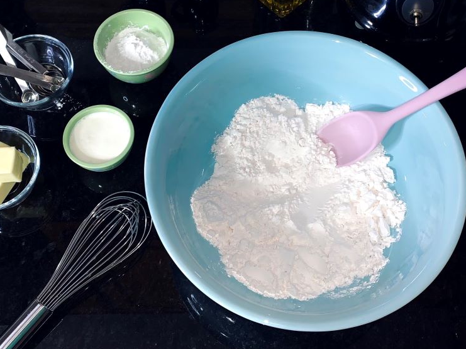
The metal measuring spoon at (9, 60) has a depth from the camera of 677 mm.
The distance from the camera to the wire whisk at (99, 246) is 643 mm.
Relative to the camera, the green ceramic bowl at (136, 21) sits at a depth of 703 mm.
Point (95, 147) has a depth from the camera of 656 mm.
As for point (293, 300) and point (281, 80), the farther away is point (281, 80).
